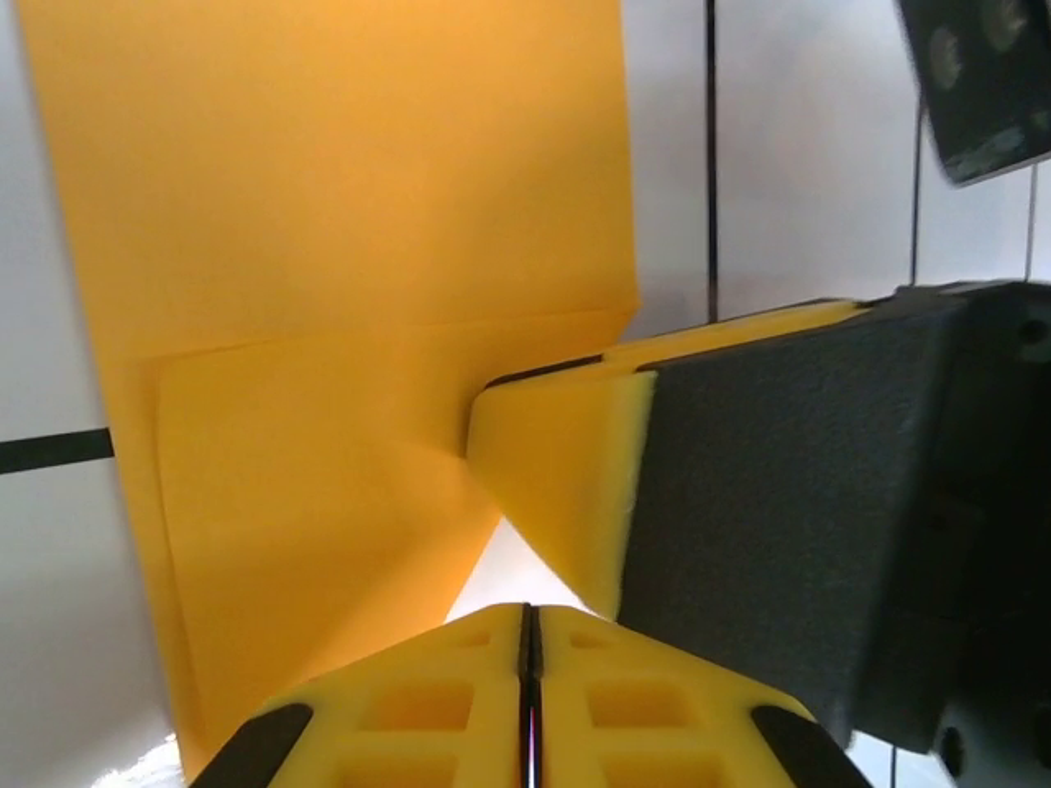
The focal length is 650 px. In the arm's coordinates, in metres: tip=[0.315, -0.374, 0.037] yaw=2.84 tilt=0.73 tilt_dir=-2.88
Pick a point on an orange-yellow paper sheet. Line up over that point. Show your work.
Orange-yellow paper sheet: at (289, 176)
Going straight down, the gripper lands at: (435, 577)
Error right in the picture: about -0.024 m
Error up in the picture: about 0.067 m
Picture right, in the arm's axes = (cos(yaw), sin(yaw)) = (cos(2.84), sin(2.84)) = (-0.955, 0.297)
Picture up, in the arm's axes = (-sin(yaw), cos(yaw)) = (-0.297, -0.955)
Move = error right * picture right + error up * picture up = -0.024 * (-0.955, 0.297) + 0.067 * (-0.297, -0.955) = (0.003, -0.071) m
Target = tip + move = (0.315, -0.374) + (0.003, -0.071) = (0.318, -0.445) m
Distance to move = sqrt(0.003^2 + (-0.071)^2) = 0.071 m
Lined up to begin with (within 0.02 m)? 0.071 >= 0.02, so no
